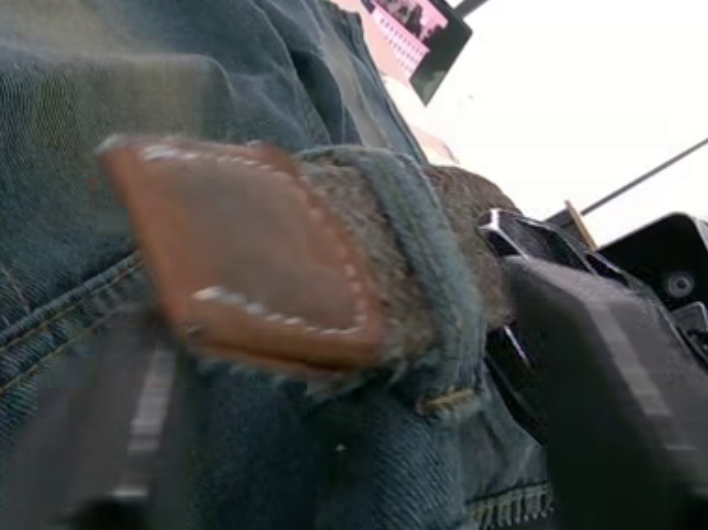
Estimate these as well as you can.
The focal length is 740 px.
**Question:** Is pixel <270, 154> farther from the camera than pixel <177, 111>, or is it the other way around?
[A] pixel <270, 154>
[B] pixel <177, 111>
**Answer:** B

